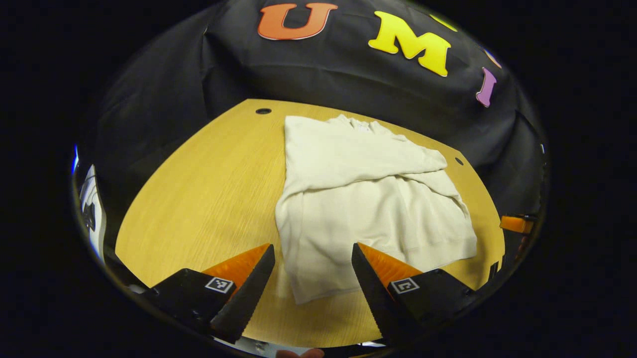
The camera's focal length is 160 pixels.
Estimate how far from the lens the wooden worktop at 209,189 is. (in millimetres) Tell me briefly.
210 mm or so.
quick check: the point at 202,141 or the point at 220,247 closer to cam? Answer in a sentence.
That's the point at 220,247.
The wooden worktop at 209,189 to the point at 220,247, how far in millimetres? Answer in a sentence.
It comes to 109 mm.
I need to know which is nearer the camera, the point at 239,135 or the point at 242,234. Answer in a sentence.
I'd say the point at 242,234.
how far between the point at 367,166 and the point at 203,196
(in millimetres) Answer in a sentence.
My estimate is 281 mm.
